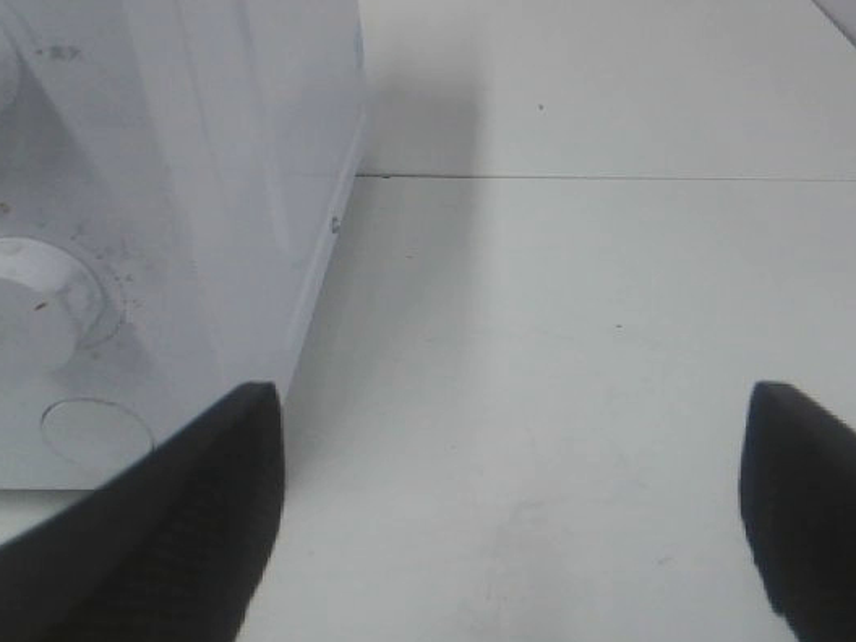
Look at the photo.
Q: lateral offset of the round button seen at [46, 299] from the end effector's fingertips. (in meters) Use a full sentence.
The side offset from the fingertips to the round button seen at [46, 299] works out to 0.121 meters to the left.

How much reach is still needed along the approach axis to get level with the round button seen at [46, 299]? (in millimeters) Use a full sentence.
The forward offset of the round button seen at [46, 299] from the gripper's fingertips along the gripper's pointing direction is 98 millimeters.

